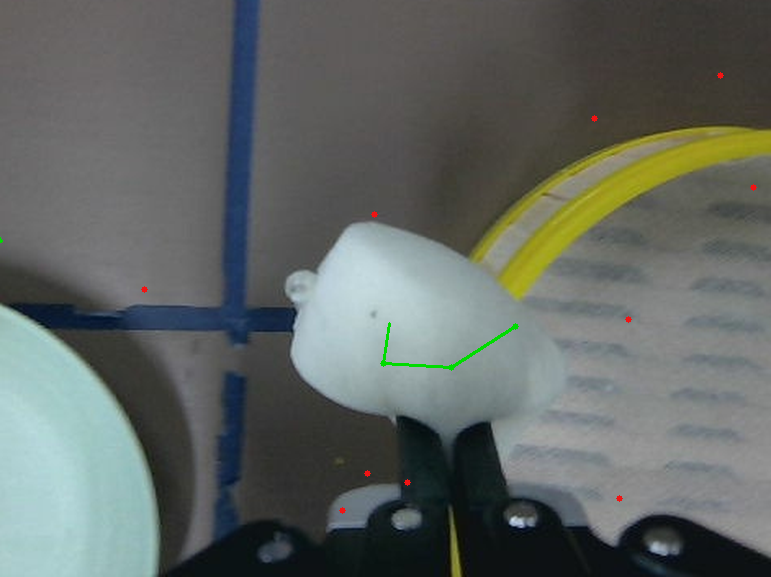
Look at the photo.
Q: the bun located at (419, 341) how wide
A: approx. 43 millimeters
